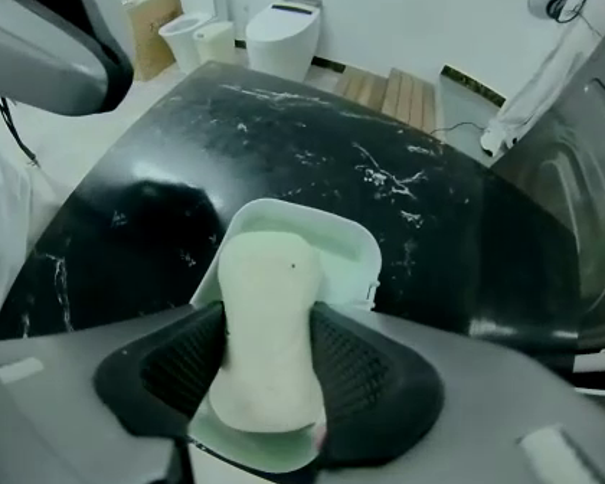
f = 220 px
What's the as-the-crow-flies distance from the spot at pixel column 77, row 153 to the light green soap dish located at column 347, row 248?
Best guess: 1980 millimetres.
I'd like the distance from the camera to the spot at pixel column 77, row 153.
Roughly 1002 millimetres.
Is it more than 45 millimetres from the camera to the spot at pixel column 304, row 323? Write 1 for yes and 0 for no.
1
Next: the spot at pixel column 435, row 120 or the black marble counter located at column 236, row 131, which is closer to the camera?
The closer one is the black marble counter located at column 236, row 131.
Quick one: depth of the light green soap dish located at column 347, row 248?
Roughly 124 millimetres.
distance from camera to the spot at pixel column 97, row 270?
About 110 millimetres.
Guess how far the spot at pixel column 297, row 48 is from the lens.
It's 1043 millimetres away.
